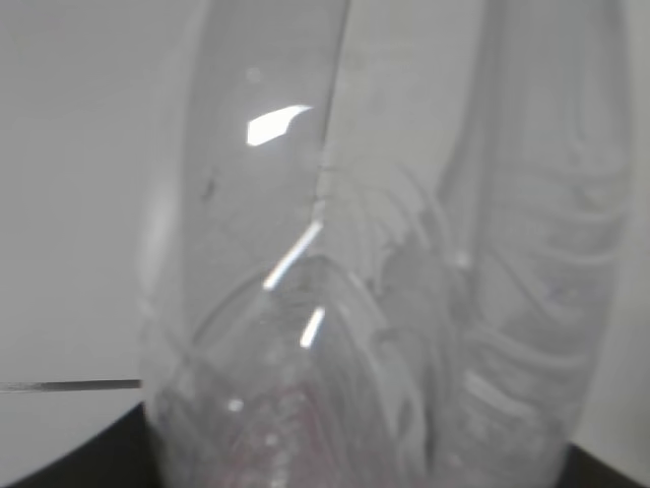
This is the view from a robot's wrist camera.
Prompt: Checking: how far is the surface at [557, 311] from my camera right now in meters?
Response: 0.307 m

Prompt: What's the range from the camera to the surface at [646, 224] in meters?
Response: 0.272 m

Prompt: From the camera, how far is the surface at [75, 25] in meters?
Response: 0.382 m

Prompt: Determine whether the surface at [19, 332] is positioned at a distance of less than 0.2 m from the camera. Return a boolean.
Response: false

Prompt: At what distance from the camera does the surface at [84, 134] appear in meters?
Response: 0.375 m

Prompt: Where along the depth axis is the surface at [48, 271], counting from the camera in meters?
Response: 0.360 m

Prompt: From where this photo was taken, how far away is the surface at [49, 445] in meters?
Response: 0.350 m

